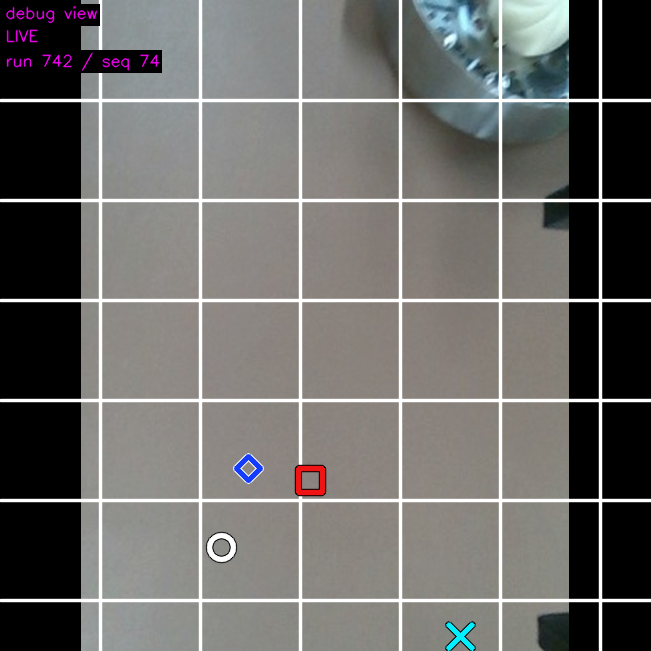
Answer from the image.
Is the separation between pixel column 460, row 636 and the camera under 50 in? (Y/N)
Y

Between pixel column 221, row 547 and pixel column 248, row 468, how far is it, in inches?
2.6 in

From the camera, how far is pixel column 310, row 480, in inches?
20.7 in

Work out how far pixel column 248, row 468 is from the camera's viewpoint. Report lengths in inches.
20.4 in

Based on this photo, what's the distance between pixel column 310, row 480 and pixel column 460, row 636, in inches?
7.4 in

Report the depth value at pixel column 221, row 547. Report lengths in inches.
20.0 in

